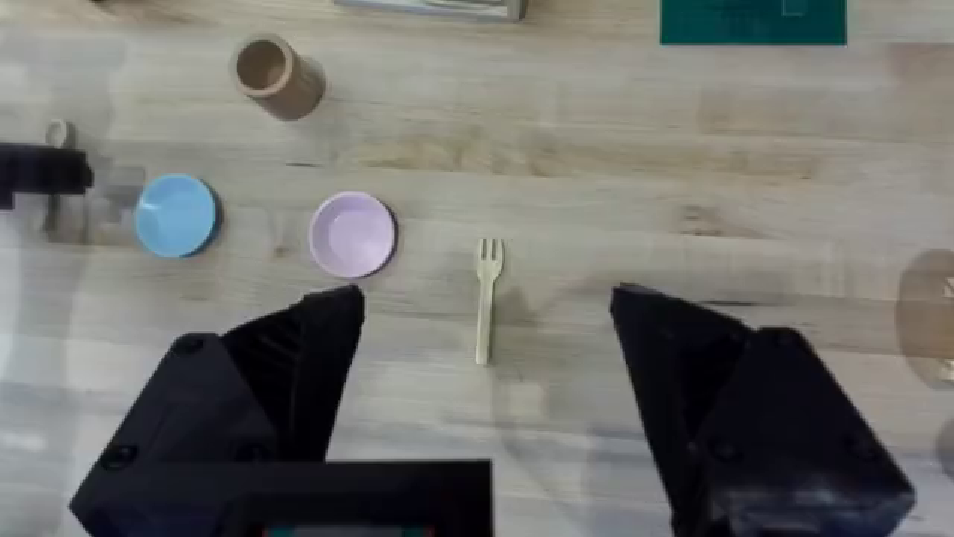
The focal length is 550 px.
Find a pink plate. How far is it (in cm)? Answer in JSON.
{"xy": [352, 231], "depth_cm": 50.2}
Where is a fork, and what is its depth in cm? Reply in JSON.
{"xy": [488, 263], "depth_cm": 49.2}
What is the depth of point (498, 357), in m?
0.484
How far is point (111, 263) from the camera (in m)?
0.525
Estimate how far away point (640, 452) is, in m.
0.466
